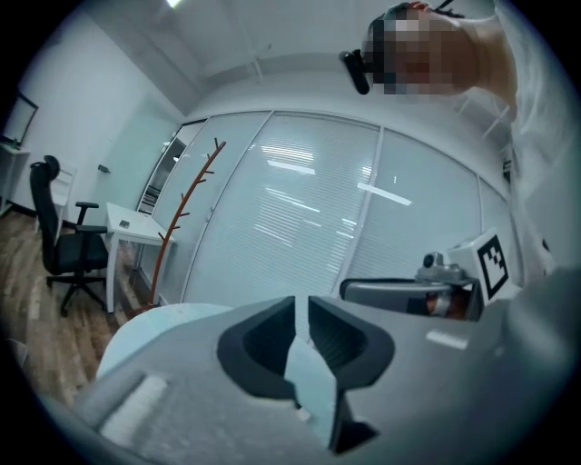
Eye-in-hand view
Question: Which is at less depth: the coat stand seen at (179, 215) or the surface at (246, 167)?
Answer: The coat stand seen at (179, 215) sits closer.

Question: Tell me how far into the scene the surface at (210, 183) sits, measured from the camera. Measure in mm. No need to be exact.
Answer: 1119 mm.

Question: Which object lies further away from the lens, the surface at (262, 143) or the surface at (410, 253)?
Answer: The surface at (262, 143) is more distant.

